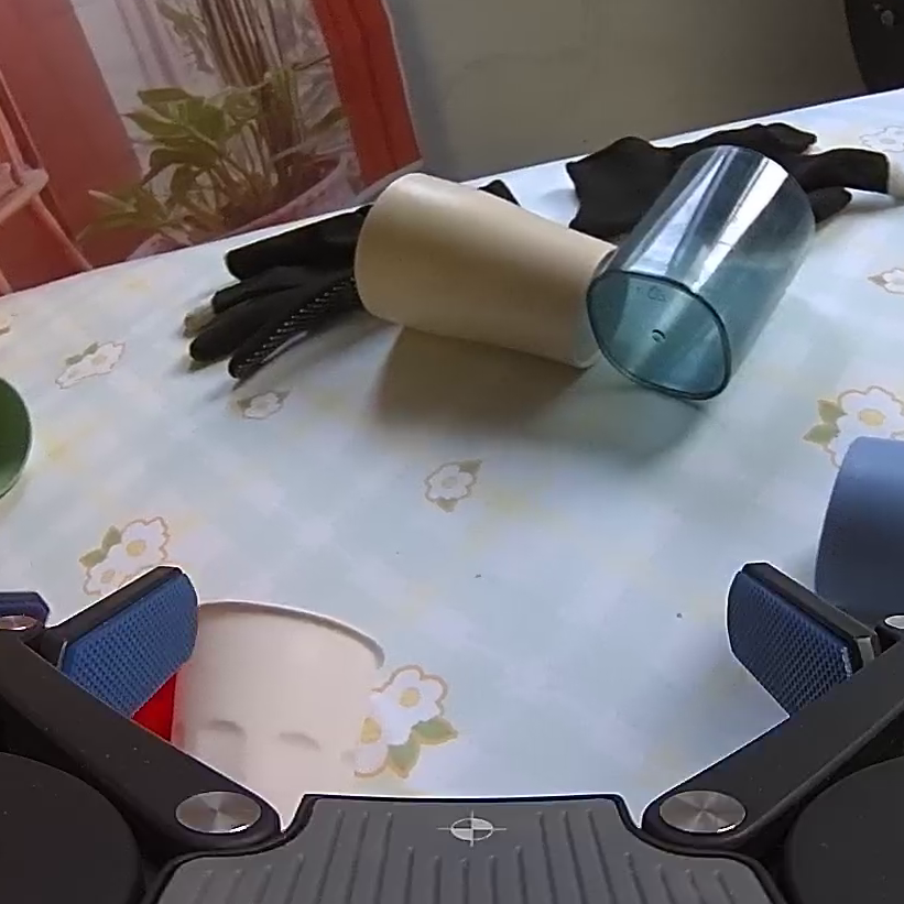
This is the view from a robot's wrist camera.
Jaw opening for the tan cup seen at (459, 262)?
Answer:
6.4 cm.
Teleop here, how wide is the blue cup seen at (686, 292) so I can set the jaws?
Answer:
6.3 cm.
